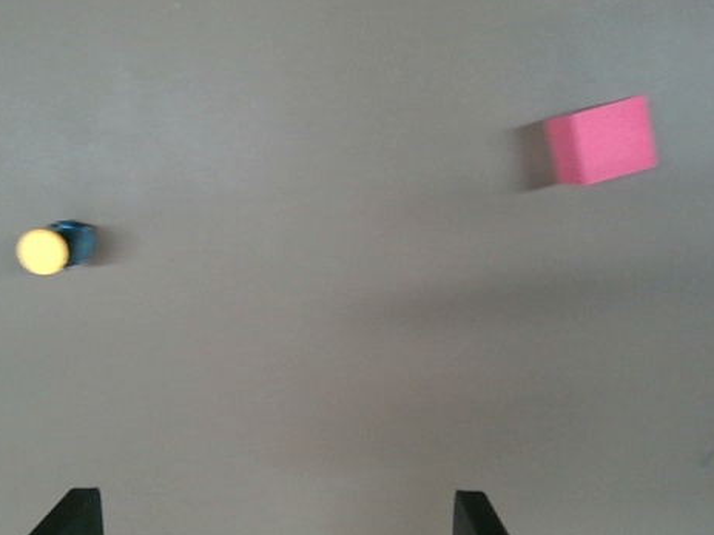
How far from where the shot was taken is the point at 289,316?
57.8 centimetres

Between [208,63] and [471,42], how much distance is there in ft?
0.762

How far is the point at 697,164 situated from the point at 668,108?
59 millimetres

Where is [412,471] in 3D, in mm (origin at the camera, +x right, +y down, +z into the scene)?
(57, 211, 614)

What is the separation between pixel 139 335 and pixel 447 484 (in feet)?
1.152

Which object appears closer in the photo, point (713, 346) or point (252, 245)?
point (252, 245)

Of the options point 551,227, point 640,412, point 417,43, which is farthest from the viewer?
point 640,412

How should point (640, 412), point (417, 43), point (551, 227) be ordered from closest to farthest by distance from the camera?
point (417, 43) < point (551, 227) < point (640, 412)

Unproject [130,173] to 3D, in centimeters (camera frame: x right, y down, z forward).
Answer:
(-21.1, -8.7, 54.6)

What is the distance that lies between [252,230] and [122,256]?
12.8 cm

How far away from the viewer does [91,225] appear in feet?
1.811

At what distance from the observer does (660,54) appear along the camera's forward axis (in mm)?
553

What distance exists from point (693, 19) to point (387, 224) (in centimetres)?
31.6

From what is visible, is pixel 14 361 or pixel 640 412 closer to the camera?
pixel 14 361

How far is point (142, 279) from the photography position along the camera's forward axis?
0.564 m

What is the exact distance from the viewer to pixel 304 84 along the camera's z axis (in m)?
0.540

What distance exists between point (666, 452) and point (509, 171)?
33.6 centimetres

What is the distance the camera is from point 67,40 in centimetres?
52.2

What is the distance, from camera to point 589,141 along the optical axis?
506mm

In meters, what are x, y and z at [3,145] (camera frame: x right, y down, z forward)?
(-0.327, -0.113, 0.535)

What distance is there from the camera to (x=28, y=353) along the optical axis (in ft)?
1.873

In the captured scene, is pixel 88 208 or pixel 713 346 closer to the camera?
pixel 88 208

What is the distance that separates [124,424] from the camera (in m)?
0.589
